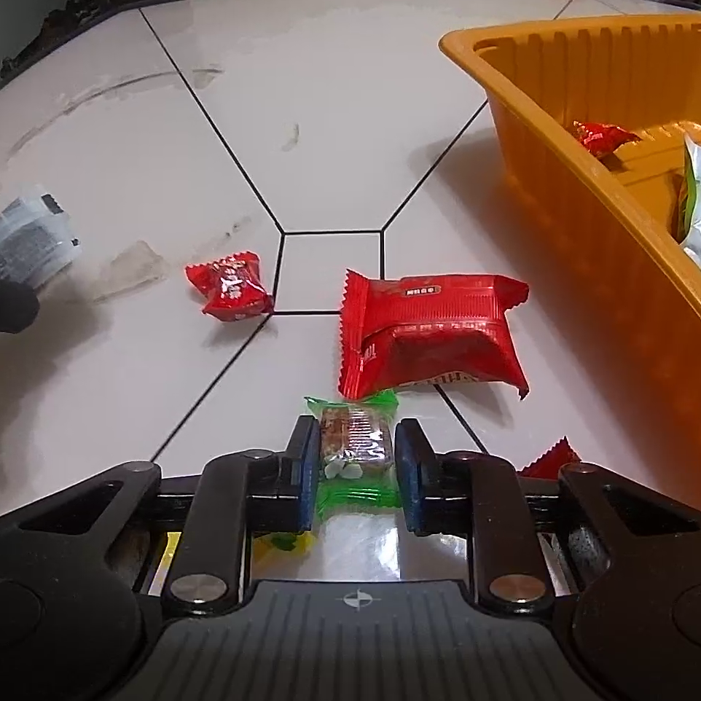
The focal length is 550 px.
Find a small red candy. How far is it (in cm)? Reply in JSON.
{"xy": [231, 281], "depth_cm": 20.3}
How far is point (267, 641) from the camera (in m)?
0.05
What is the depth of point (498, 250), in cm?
23.4
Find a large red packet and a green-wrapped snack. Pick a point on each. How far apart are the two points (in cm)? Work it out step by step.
Large red packet: at (404, 331), depth ≈ 17.5 cm
Green-wrapped snack: at (356, 429), depth ≈ 14.5 cm
Difference across the image ≈ 2.9 cm
Depth difference = 17.5 - 14.5 = 3.0 cm
Distance = √(difference across the image² + depth difference²) = √(2.9² + 3.0²) = 4.2 cm
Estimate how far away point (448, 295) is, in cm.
17.8
